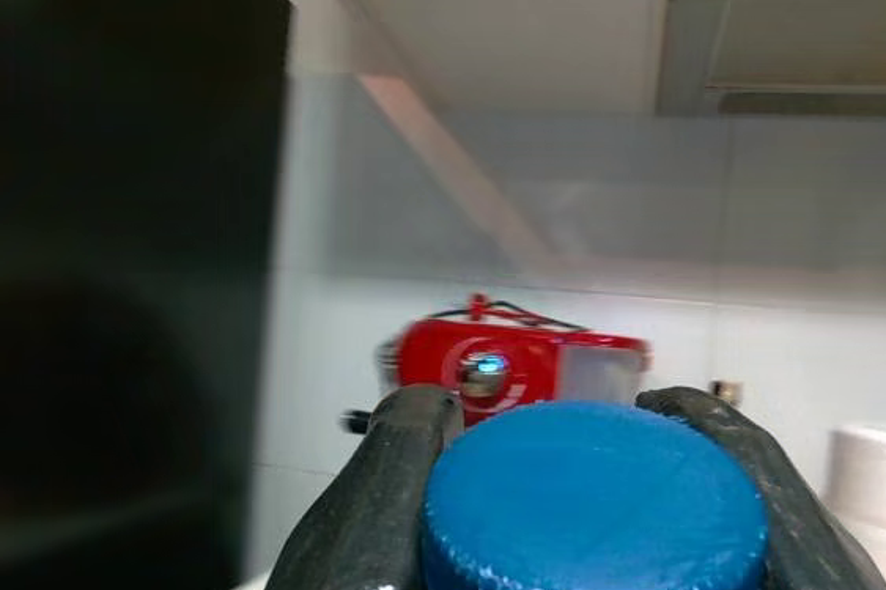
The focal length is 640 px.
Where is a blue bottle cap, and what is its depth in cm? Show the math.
Position in the image: (595, 534)
Edges: (423, 542), (759, 583)
Apparent size = sqrt((759 - 423)^2 + (583 - 542)^2) = 338 px
Physical size: about 3.1 cm
Depth = focal length * physical size / apparent size = 640 * 3.1 / 338 = 5.9 cm
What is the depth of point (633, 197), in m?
0.83
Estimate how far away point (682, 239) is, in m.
0.82
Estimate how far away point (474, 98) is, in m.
0.82
